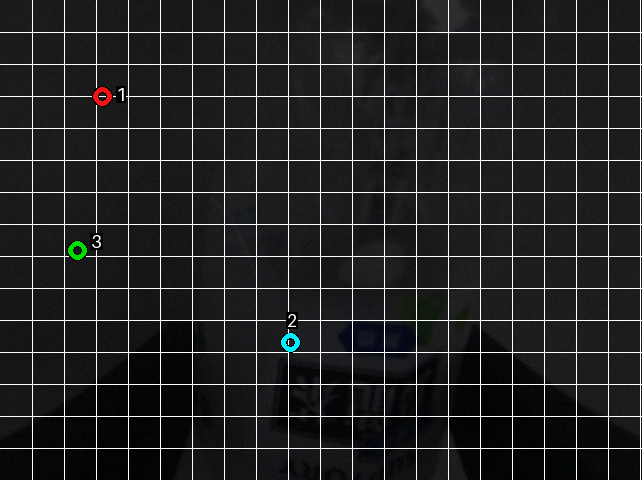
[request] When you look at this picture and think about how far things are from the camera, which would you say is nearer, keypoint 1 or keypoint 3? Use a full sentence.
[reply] Of keypoint 1 and keypoint 3, the one in front from the camera's view is keypoint 1.
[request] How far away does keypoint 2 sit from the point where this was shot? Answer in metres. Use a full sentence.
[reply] Looking through the camera, keypoint 2 is about 0.080 meters away.
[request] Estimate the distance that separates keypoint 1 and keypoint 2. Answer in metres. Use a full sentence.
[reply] A string stretched from keypoint 1 to keypoint 2 would measure 0.115 meters.
